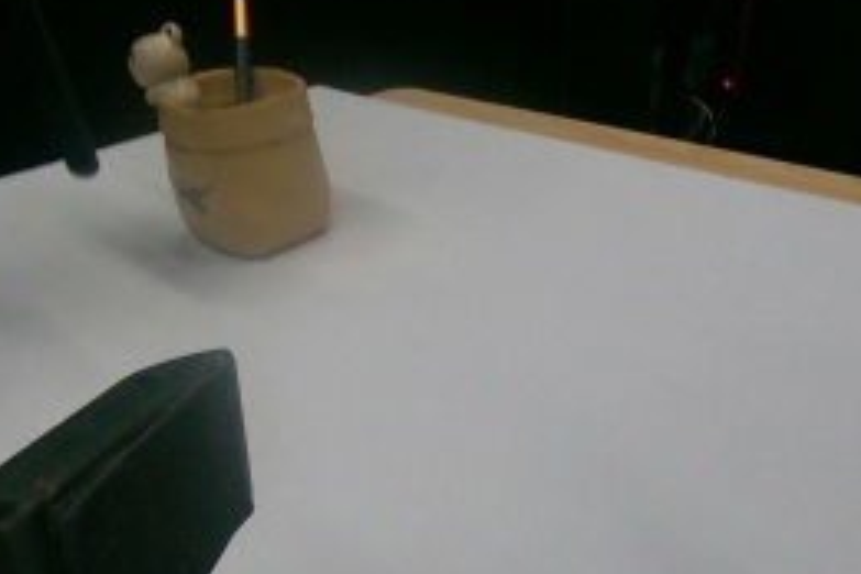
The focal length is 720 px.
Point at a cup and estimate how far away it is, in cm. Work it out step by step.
Position in the image: (245, 159)
Edges: (173, 178), (318, 144)
Size in the image = √((318 − 173)² + (178 − 144)²) = 149 px
True size ≈ 7.3 cm
Distance from the camera = focal length × true size ÷ size in the image = 720 × 7.3 ÷ 149 = 35.3 cm
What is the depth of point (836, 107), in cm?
157.2
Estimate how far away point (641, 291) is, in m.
0.324
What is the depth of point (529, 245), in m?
0.366
